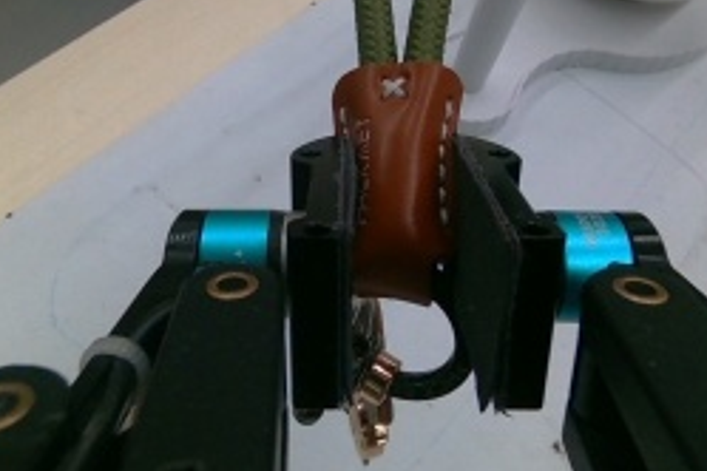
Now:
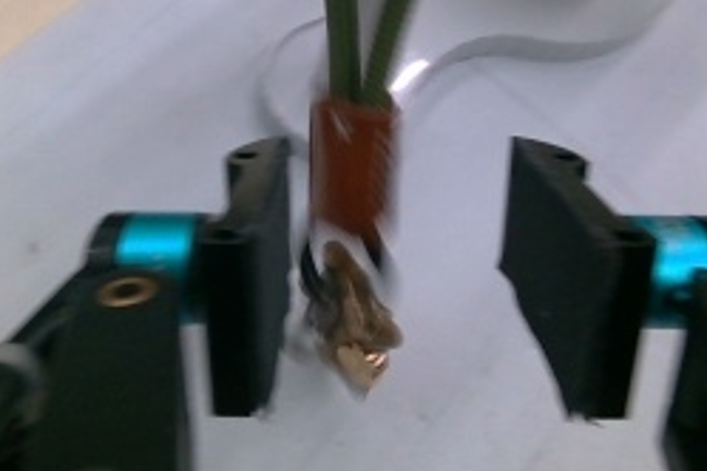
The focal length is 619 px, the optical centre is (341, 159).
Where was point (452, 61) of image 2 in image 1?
[547, 70]
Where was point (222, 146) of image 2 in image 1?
hidden
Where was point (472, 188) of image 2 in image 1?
[565, 159]
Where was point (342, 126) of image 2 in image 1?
moved
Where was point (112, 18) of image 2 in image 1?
[304, 35]
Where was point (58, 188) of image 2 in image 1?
[271, 143]
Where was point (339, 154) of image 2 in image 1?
moved
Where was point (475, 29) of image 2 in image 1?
[567, 46]
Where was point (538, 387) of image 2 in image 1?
hidden
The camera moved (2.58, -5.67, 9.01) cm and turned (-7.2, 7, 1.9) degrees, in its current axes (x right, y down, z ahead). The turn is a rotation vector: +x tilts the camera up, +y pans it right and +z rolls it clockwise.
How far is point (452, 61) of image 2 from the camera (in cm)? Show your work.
In image 1: (547, 70)
Lens distortion: small
Corrected for the turn = (547, 70) rotated by (7.2, -7, -1.9) degrees = (466, -13)
Parallax in y = -13 - 61 = -74 px
Pixels from centre = -13 - 159 = -172 px
Depth = (focal length * move down - pixels from centre * move ahead) / parallax = (619 * (-5.67) - (-172) * 9.01) / (-74) = (-3509.73 - (-1549.72)) / (-74) = -1960.01 / (-74) = 26.5 cm
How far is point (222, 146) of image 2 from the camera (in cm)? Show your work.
In image 1: hidden, so can't triangulate
Depth ≈ 23.5 cm
